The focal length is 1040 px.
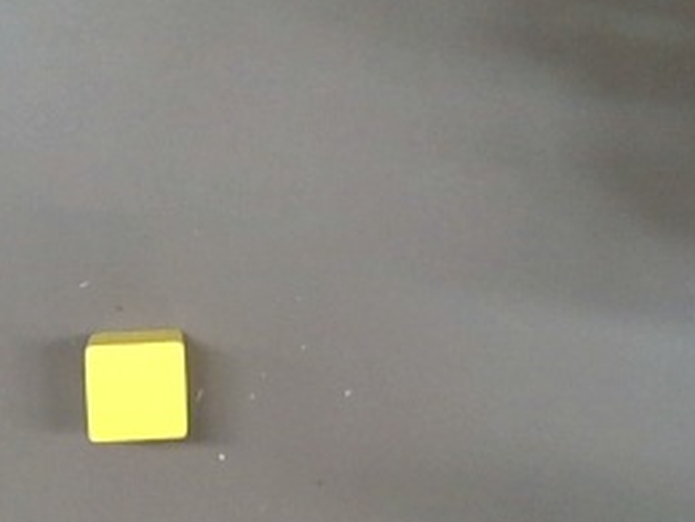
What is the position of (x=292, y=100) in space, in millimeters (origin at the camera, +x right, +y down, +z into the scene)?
(-30, -85, 556)

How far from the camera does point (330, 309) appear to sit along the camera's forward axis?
56.7cm

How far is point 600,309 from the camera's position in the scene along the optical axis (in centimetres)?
58.9

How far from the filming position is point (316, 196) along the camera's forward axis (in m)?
0.561

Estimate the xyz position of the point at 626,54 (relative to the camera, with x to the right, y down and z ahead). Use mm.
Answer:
(146, -110, 581)

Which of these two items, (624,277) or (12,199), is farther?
(624,277)

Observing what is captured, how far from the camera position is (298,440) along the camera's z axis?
570 mm

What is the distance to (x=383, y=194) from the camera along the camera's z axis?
0.567 meters

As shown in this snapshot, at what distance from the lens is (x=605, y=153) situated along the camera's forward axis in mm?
583

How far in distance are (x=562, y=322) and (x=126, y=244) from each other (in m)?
0.241

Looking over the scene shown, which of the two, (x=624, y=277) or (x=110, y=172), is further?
(x=624, y=277)

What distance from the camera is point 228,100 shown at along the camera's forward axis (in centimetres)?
55.0

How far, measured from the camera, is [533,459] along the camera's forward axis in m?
0.590

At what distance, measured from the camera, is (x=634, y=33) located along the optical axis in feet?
1.906

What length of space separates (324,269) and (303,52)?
116mm

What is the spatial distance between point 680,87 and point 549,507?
23.9 cm

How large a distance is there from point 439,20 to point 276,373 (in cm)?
20.8

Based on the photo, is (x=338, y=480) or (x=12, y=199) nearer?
(x=12, y=199)

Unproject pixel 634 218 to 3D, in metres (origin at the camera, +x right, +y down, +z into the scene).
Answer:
(0.153, -0.023, 0.589)

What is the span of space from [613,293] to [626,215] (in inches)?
1.68

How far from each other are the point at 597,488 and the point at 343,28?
0.948 feet
